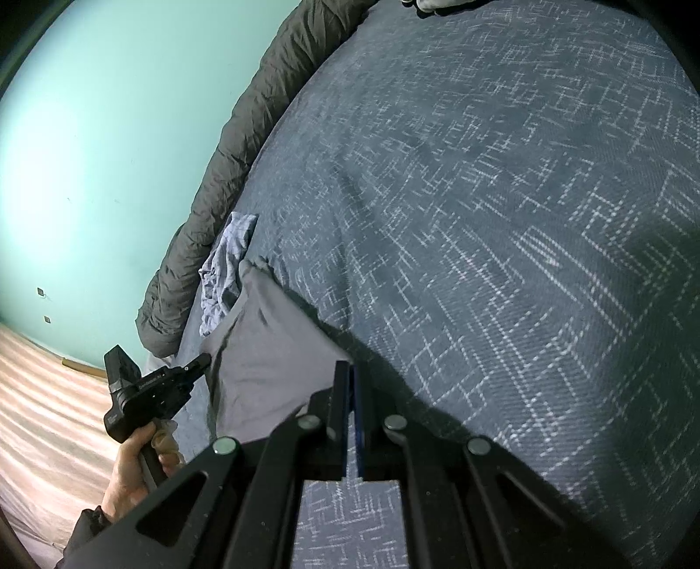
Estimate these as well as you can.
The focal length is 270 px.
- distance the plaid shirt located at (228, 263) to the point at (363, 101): 12 inches
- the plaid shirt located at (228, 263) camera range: 16 inches
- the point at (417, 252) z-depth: 5 inches
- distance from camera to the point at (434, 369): 4 inches
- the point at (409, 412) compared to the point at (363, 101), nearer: the point at (409, 412)
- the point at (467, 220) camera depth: 4 inches
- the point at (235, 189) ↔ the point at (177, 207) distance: 19 inches
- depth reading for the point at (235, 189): 28 inches
